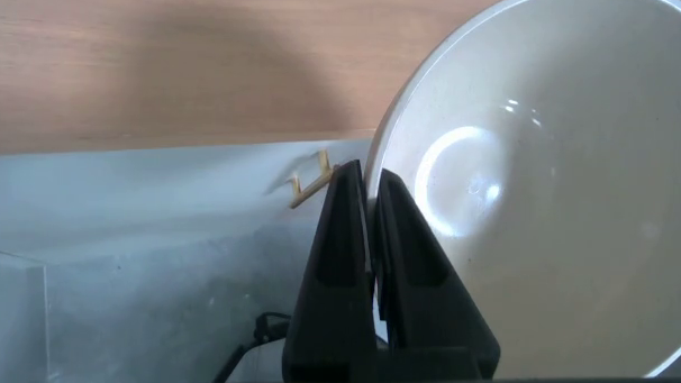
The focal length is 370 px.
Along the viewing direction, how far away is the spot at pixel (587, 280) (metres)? 0.172 m
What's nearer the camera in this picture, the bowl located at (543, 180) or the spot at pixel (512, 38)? the spot at pixel (512, 38)
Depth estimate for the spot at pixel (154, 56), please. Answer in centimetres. 19.6 cm
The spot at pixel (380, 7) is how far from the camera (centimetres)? 29.0 cm
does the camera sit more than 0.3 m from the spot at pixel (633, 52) no
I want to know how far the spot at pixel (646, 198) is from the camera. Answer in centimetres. 16.6 cm
